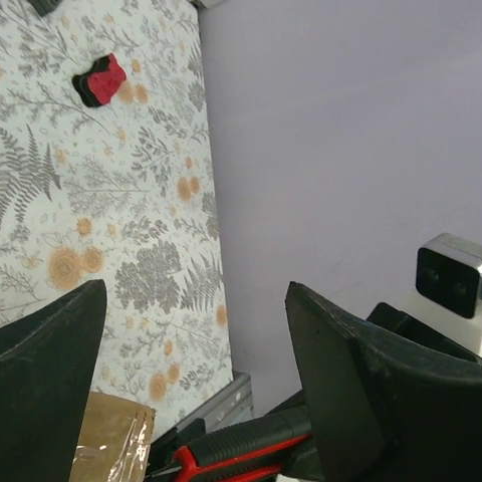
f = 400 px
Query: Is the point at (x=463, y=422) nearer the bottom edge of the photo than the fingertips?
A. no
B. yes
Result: B
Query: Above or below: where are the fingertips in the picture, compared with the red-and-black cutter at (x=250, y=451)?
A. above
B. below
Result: A
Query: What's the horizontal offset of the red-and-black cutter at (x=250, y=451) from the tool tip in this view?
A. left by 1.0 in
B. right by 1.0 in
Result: B
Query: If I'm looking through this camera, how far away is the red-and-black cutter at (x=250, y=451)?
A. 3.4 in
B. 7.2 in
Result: B
